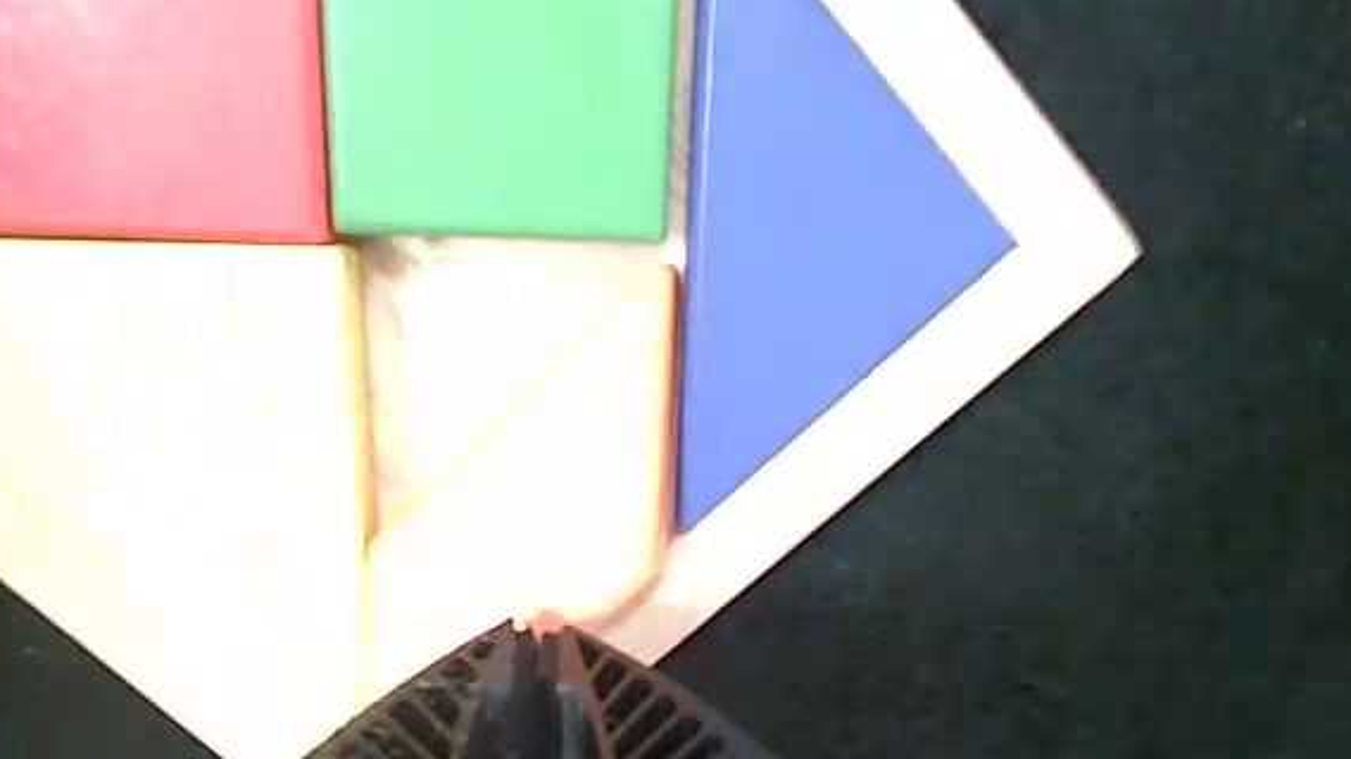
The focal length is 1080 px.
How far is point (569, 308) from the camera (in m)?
0.126
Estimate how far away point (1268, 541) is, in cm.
13.6
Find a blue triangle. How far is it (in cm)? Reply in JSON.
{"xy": [840, 231], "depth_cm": 12.1}
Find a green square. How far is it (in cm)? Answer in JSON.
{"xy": [495, 89], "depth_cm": 11.5}
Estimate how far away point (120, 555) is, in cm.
13.3
